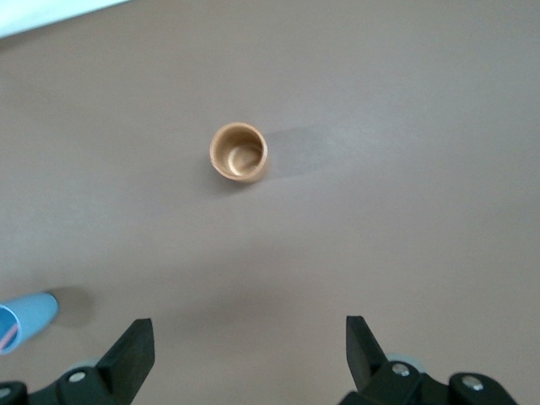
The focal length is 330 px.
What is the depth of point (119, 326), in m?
0.611
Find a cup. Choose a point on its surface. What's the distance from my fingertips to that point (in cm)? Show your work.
Where the fingertips would meet: at (250, 322), depth ≈ 16.4 cm
Cup: at (32, 311), depth ≈ 54.5 cm
Ahead = object depth − fingertip depth = 54.5 − 16.4 = 38.1 cm
Right of the fingertips ≈ -39.3 cm
Down from the fingertips ≈ 12.2 cm
Distance = √(ahead² + right² + down²) = √(38.1² + (-39.3)² + 12.2²) = 56.1 cm
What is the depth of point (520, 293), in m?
0.572
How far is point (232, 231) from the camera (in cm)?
59.3
